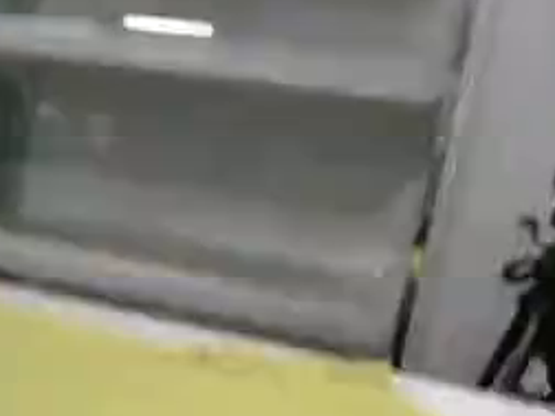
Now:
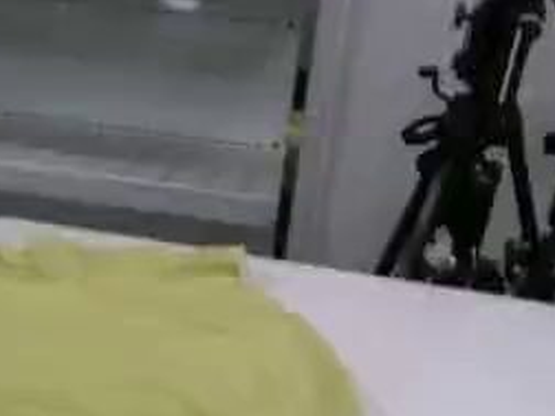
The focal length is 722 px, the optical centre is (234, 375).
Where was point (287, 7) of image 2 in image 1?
[405, 162]
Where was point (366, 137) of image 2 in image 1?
[468, 273]
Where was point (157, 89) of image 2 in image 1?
[286, 222]
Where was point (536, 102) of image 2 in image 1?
out of view
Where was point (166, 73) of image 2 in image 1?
[295, 210]
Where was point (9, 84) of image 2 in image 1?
[159, 211]
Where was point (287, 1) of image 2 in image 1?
[405, 156]
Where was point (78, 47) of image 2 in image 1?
[221, 184]
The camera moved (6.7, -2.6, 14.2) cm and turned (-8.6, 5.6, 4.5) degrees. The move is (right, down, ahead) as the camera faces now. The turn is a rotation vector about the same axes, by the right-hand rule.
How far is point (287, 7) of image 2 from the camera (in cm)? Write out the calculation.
Same point in image 1: (405, 162)
Lens distortion: small
Corrected for the turn = (405, 162) rotated by (8.6, -5.6, -4.5) degrees = (318, 32)
Shift in x = 318 - 287 = 31 px
Pixels from centre = 318 - 234 = 84 px
Depth = (focal length * move right - pixels from centre * move ahead) / shift = (722 * 6.7 - 84 * 14.2) / 31 = (4837.4 - 1192.8) / 31 = 3644.6 / 31 = 117.6 cm
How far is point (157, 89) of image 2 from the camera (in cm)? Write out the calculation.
Same point in image 1: (286, 222)
Lens distortion: small
Corrected for the turn = (286, 222) rotated by (8.6, -5.6, -4.5) degrees = (199, 103)
Shift in x = 199 - 157 = 42 px
Pixels from centre = 199 - 234 = -35 px
Depth = (focal length * move right - pixels from centre * move ahead) / shift = (722 * 6.7 - (-35) * 14.2) / 42 = (4837.4 - (-497)) / 42 = 5334.4 / 42 = 127.0 cm
